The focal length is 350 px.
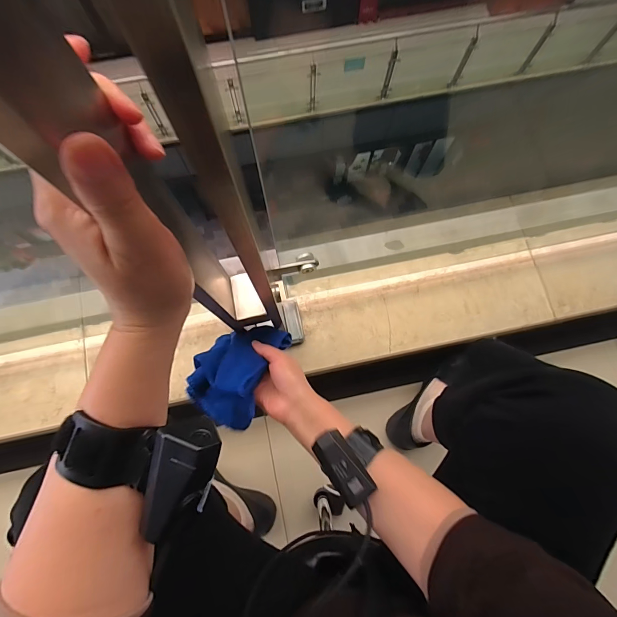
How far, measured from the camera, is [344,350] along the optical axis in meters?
0.641

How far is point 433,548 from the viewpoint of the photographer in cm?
31.3

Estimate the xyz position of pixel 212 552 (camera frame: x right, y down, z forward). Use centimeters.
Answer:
(-11.1, 28.5, 40.0)

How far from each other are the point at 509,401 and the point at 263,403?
0.880ft

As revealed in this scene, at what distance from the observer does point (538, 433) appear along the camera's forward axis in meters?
0.319

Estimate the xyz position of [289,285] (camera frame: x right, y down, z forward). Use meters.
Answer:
(-0.036, -0.044, 0.673)

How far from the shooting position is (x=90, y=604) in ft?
0.635

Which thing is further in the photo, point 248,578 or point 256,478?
point 256,478

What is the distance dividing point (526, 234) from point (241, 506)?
2.473 feet

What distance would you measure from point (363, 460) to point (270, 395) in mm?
134

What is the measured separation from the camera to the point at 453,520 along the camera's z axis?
0.319 metres

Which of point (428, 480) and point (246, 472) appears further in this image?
point (246, 472)

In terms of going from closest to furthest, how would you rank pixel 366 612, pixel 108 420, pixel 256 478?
pixel 108 420 → pixel 366 612 → pixel 256 478

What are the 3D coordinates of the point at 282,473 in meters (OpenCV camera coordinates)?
(-0.055, 0.345, 0.721)

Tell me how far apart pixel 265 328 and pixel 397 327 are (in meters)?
0.283

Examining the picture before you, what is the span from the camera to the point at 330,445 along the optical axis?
33.6cm

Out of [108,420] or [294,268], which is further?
[294,268]

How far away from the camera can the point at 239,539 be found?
0.426 metres

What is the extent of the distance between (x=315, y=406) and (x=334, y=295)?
303 millimetres

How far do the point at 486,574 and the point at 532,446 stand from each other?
12.3cm

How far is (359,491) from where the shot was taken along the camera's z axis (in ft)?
1.054

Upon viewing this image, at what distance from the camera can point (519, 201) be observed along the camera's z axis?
28.40 inches

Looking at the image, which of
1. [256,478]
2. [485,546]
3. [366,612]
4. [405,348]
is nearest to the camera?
[485,546]
